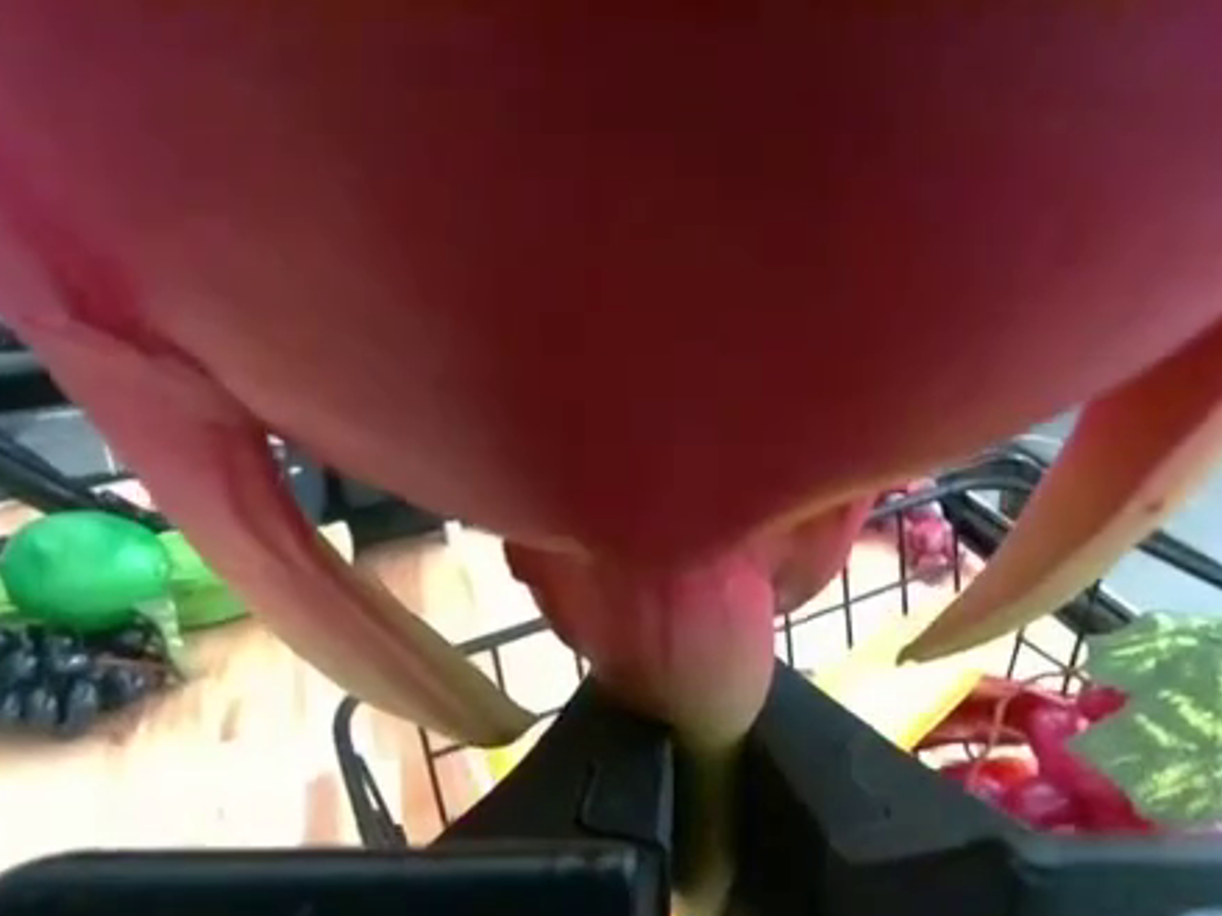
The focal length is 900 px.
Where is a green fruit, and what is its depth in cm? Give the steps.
Location: (79, 561)
Edge pixels: (83, 513), (83, 627)
Span in the image = 627 - 513 = 114 px
Real span ≈ 6.0 cm
Depth = focal length · real span / span in the image = 900 · 6.0 / 114 = 47.4 cm
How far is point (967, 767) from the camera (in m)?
0.321
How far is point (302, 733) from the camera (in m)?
0.449
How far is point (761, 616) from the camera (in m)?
0.078
